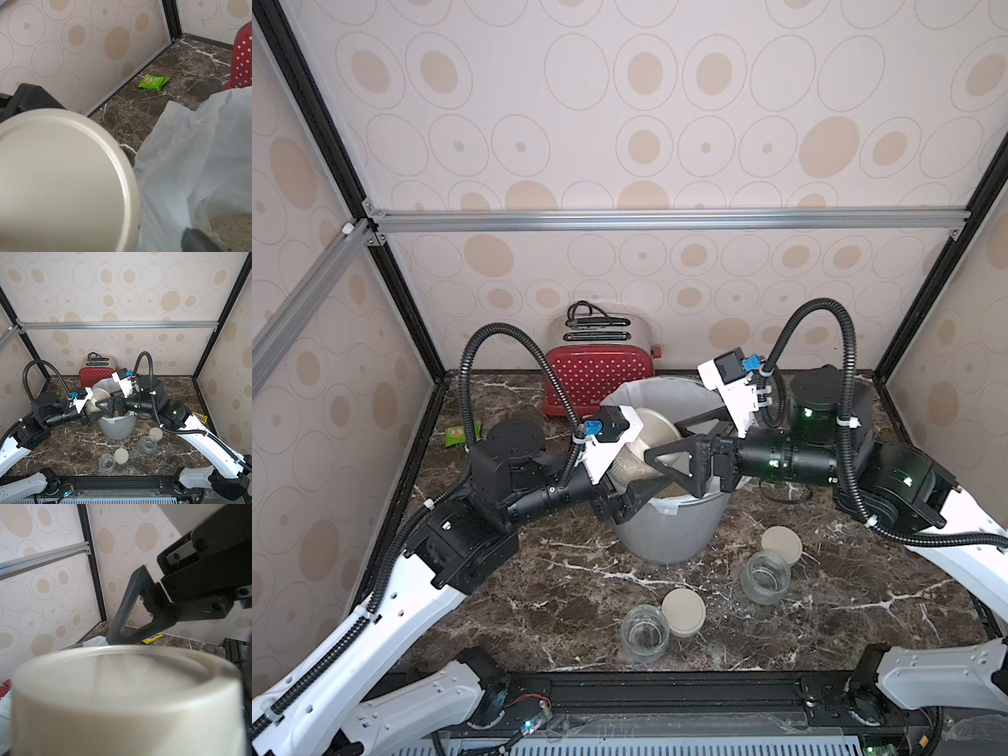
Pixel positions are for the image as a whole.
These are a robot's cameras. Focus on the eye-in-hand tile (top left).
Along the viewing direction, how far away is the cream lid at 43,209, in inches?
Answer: 3.8 inches.
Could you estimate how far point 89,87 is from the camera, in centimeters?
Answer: Its depth is about 81.1 centimeters.
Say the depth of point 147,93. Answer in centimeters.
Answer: Its depth is about 75.9 centimeters.
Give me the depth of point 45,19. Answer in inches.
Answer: Around 24.1 inches.
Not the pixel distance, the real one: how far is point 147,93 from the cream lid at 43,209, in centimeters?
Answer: roughly 68.1 centimeters
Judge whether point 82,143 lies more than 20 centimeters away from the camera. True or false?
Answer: false
